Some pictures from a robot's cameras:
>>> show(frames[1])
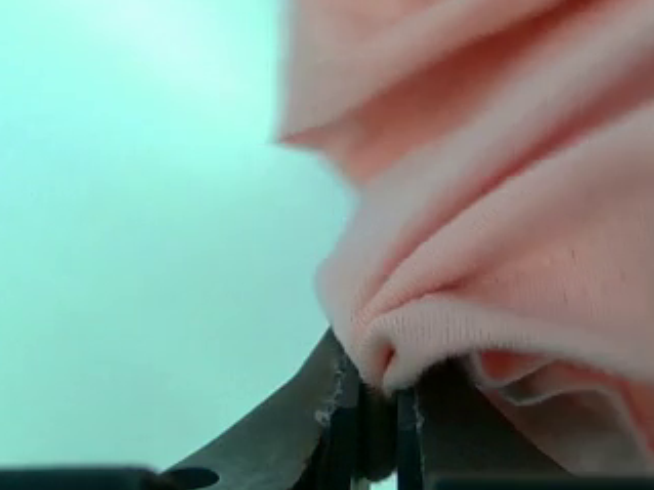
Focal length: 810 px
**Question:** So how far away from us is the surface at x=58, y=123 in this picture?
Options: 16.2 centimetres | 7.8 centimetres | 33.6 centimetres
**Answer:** 33.6 centimetres

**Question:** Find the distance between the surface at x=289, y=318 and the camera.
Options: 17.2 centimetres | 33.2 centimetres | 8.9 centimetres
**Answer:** 33.2 centimetres

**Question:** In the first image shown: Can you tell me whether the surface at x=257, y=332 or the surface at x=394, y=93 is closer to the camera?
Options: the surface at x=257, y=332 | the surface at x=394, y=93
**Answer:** the surface at x=394, y=93

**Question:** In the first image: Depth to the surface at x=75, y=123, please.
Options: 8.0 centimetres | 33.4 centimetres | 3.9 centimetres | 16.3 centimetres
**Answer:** 33.4 centimetres

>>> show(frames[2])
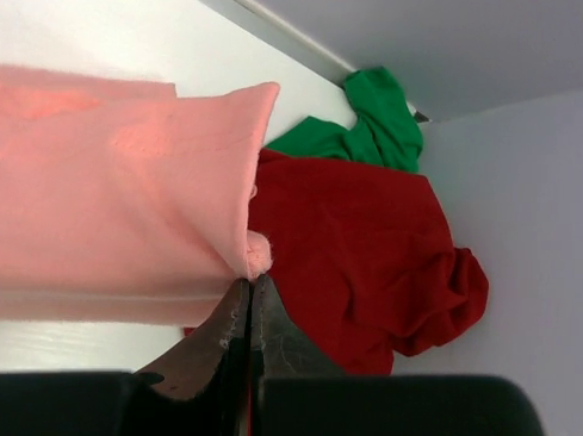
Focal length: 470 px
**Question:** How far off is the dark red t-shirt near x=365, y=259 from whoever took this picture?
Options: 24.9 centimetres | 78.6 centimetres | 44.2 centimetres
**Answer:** 44.2 centimetres

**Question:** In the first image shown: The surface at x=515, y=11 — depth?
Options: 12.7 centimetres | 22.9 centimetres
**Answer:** 22.9 centimetres

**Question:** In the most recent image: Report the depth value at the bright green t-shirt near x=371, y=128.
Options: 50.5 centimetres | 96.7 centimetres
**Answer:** 50.5 centimetres

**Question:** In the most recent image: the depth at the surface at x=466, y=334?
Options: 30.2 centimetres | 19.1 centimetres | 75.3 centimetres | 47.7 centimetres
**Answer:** 47.7 centimetres

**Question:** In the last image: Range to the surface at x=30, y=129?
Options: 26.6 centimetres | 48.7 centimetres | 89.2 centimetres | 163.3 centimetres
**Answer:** 26.6 centimetres

